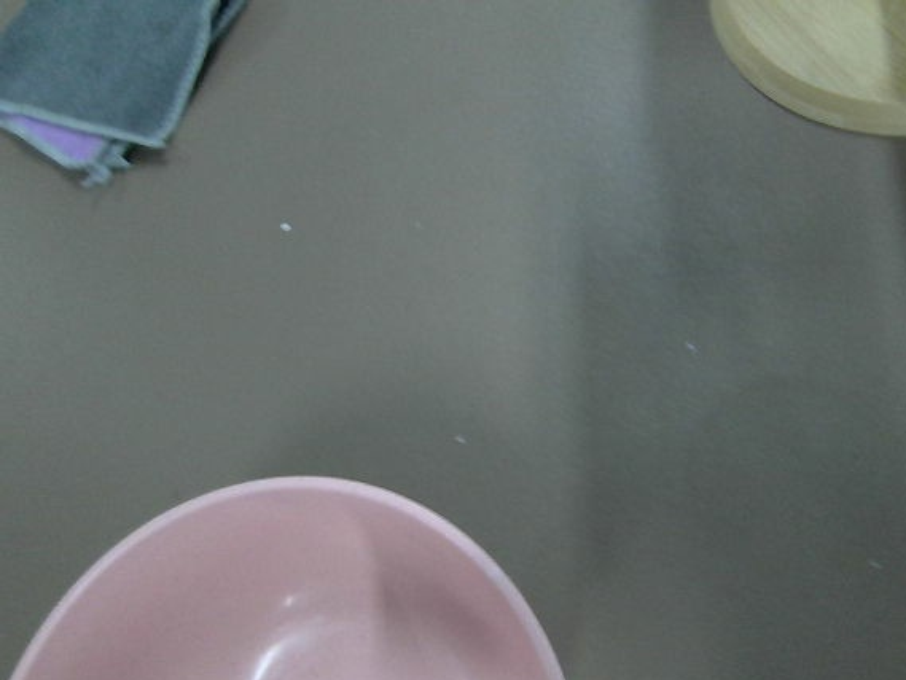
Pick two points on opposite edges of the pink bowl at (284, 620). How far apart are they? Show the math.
True size ≈ 12.0 cm
Edges: (46, 621), (535, 621)
Apparent size = 535 - 46 = 489 px
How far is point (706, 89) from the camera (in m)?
0.305
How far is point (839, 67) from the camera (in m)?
0.284
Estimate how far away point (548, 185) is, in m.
0.305
